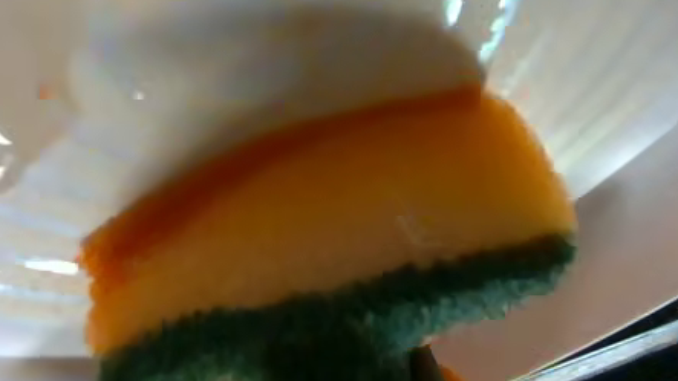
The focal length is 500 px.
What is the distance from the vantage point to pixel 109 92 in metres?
0.068

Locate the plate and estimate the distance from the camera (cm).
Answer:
(199, 42), 6.5 cm

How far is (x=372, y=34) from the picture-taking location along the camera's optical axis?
0.227ft

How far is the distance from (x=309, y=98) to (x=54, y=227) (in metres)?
0.046

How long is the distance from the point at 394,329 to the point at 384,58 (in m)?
0.041

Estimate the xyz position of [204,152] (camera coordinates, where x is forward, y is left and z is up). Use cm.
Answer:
(7.9, 2.1, 0.6)

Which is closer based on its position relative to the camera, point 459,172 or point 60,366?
point 459,172

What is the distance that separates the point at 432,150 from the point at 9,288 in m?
0.077

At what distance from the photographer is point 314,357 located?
75 millimetres

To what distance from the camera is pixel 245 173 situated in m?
0.082

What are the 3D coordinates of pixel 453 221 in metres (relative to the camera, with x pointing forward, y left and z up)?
(0.076, -0.018, -0.005)

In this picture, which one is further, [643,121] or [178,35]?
[643,121]

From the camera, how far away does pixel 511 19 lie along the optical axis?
0.237 ft

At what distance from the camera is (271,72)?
2.77 inches

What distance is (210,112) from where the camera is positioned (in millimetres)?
73

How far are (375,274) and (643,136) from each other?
6.5 cm

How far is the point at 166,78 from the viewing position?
0.068 meters

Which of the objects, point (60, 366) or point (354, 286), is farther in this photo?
point (60, 366)
